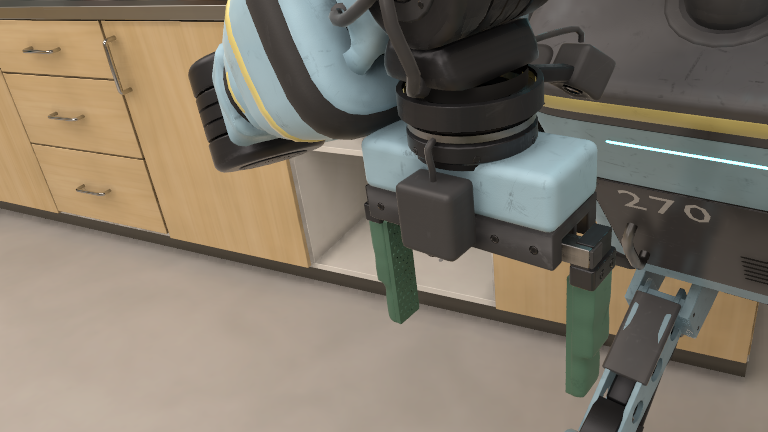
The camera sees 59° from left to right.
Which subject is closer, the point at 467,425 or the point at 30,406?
the point at 467,425

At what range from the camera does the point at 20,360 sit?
79.61 inches

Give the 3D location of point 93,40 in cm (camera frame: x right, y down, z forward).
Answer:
(-88.2, -53.3, 205.7)

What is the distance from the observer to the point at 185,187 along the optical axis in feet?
7.18

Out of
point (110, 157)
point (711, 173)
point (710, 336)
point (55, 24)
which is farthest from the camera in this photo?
point (110, 157)

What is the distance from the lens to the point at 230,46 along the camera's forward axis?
388 mm

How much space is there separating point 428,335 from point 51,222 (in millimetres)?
1803

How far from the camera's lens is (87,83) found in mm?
2171

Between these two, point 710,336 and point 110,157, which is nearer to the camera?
point 710,336

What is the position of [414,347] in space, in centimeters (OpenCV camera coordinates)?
(8.3, 36.0, 185.4)

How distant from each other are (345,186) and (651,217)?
4.920 ft

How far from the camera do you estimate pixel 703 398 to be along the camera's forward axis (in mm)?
1573

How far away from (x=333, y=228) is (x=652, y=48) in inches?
65.19

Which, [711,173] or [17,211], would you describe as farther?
[17,211]

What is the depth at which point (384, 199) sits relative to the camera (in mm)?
362

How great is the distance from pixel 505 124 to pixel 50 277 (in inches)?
97.85

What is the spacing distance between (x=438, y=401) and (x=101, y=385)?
0.94 meters

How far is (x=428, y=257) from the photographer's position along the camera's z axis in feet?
6.68

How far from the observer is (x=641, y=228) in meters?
0.79

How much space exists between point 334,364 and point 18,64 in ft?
4.97

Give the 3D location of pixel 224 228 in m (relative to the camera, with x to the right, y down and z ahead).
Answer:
(-0.516, 0.040, 2.192)

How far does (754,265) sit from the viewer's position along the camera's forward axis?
29.02 inches

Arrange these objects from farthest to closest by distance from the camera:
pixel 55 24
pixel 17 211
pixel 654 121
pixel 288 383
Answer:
pixel 17 211
pixel 55 24
pixel 288 383
pixel 654 121
